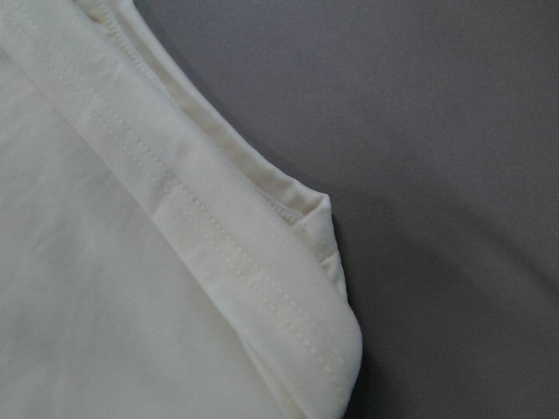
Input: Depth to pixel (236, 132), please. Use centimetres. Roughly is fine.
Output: 18 centimetres
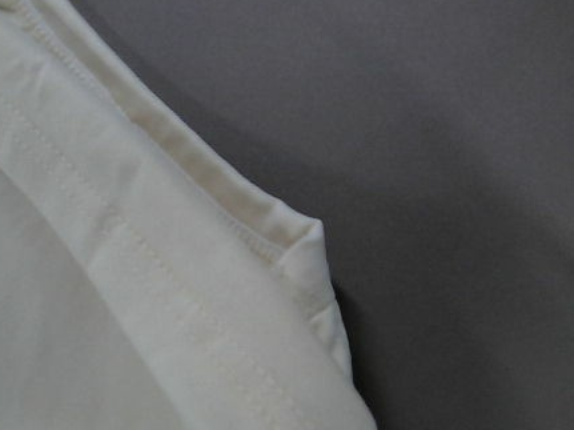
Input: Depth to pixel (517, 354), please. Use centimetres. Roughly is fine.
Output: 19 centimetres
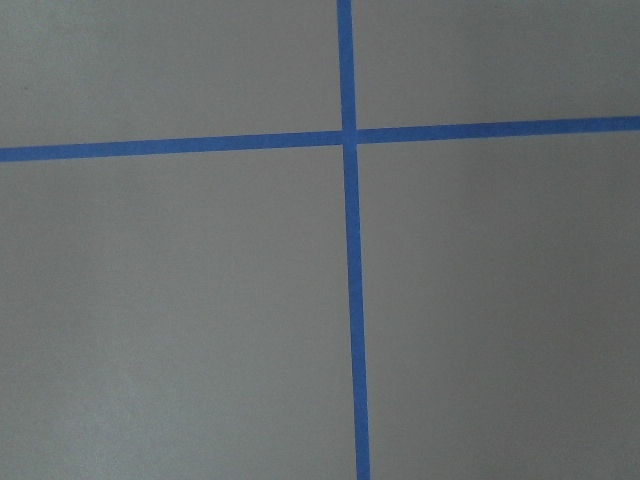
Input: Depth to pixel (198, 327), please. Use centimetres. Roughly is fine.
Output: 33 centimetres
